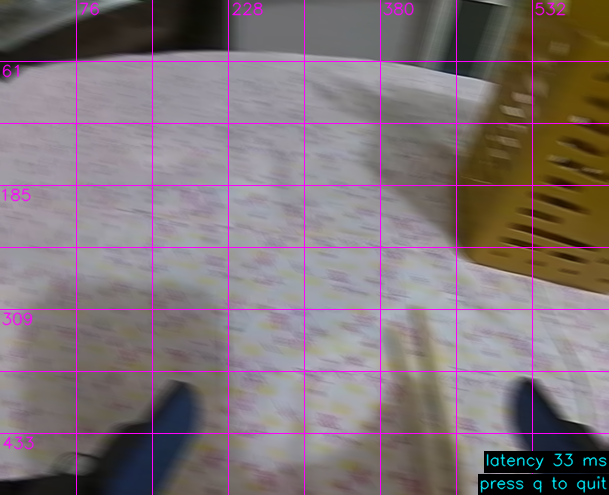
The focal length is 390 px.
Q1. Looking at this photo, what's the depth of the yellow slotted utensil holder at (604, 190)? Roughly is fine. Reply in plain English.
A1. 13 centimeters or so.

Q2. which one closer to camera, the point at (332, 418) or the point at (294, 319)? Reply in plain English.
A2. Closer: the point at (332, 418)

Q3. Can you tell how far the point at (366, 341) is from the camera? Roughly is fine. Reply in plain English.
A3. Depth: 16 centimeters.

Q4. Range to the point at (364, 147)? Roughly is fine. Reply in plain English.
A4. It's roughly 24 centimeters from the lens.

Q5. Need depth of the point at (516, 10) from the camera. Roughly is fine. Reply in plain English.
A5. 96 centimeters.

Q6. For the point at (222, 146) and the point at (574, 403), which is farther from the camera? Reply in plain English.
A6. The point at (222, 146) is further away.

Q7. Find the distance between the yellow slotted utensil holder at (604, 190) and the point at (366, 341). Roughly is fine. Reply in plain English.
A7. roughly 13 centimeters

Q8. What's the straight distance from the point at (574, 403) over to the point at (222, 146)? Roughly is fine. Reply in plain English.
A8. It comes to 24 centimeters.

